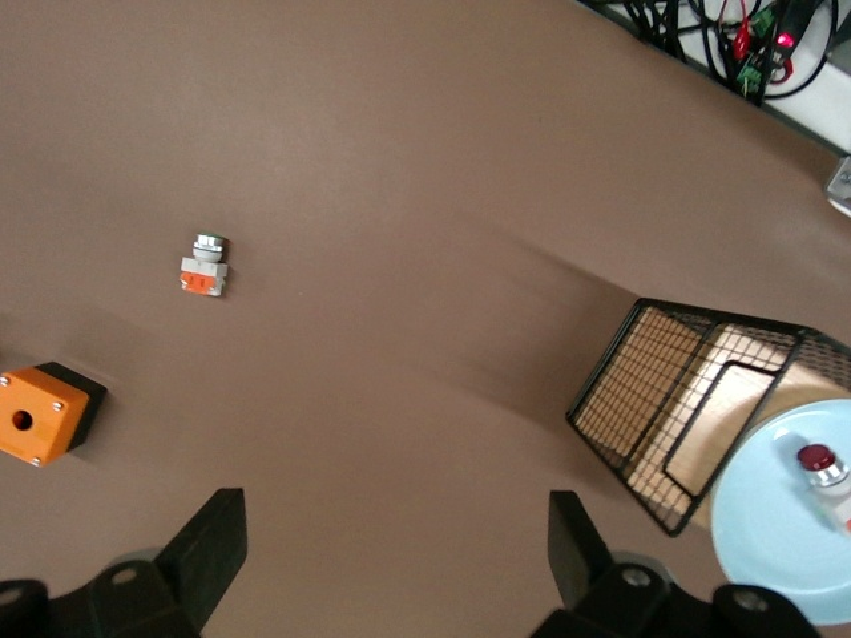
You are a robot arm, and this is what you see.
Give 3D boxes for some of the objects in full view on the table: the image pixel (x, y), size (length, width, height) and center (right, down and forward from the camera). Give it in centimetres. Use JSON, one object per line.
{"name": "white orange switch", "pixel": [204, 274], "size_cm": [6.3, 4.2, 2.8], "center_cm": [-22.9, -5.8, 54.4]}

